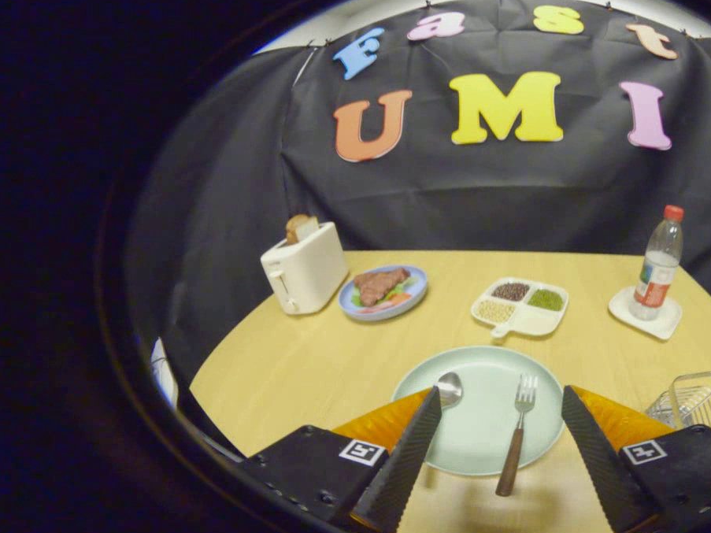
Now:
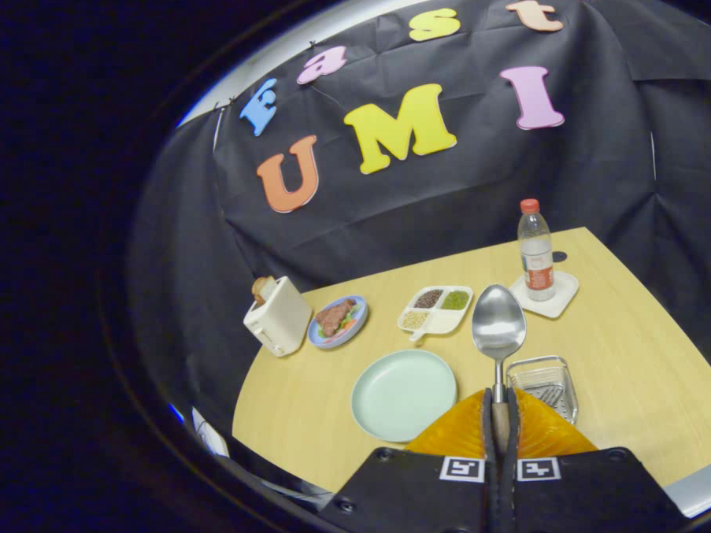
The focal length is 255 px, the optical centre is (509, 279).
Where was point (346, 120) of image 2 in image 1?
[452, 83]
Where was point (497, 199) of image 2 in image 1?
[587, 207]
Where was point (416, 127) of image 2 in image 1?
[525, 111]
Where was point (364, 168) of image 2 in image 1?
[455, 137]
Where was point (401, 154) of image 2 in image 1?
[501, 133]
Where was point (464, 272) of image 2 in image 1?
[549, 272]
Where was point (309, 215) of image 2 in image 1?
[377, 170]
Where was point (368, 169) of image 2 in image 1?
[460, 139]
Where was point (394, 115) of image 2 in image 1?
[505, 92]
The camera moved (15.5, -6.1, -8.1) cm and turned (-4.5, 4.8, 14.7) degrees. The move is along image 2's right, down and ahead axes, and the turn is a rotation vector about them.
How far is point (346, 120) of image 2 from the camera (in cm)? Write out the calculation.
Match in image 1: (452, 83)
Lens distortion: too large to triangulate
Depth by eye ≈ 55.8 cm
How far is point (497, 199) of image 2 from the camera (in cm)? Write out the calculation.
Match in image 1: (587, 207)
Lens distortion: too large to triangulate
Depth by eye ≈ 85.0 cm
